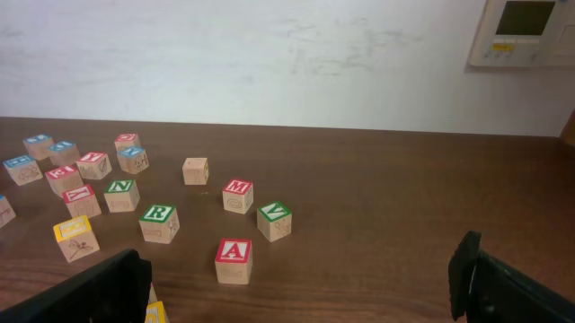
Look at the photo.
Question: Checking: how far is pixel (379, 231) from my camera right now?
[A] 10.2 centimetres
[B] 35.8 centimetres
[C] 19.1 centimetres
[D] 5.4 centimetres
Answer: B

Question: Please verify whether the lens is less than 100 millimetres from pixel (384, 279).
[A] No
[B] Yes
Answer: A

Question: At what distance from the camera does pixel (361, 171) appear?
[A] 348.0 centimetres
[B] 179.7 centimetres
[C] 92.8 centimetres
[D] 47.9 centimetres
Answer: D

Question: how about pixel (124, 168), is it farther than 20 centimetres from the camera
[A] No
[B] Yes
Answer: B

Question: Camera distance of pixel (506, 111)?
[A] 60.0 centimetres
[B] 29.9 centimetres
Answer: A

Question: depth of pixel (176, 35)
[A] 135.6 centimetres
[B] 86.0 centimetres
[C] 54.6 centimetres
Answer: C

